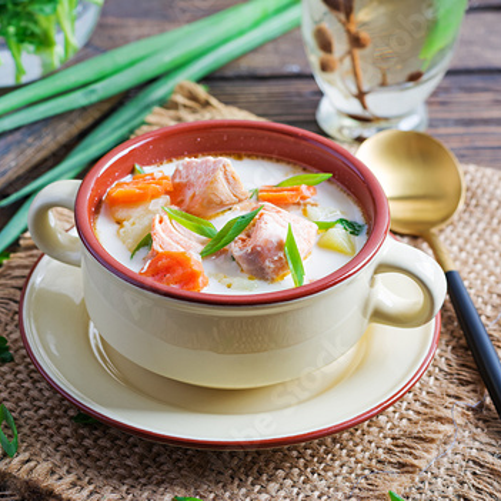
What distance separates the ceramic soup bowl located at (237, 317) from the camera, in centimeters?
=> 44.4
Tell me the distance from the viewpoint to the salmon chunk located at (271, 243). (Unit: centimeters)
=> 46.0
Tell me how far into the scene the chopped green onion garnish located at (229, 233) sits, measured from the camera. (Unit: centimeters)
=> 47.2
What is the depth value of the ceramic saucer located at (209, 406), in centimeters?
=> 47.2
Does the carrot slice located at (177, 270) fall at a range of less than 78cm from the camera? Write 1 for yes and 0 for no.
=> 1
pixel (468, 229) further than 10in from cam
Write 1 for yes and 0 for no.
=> 1
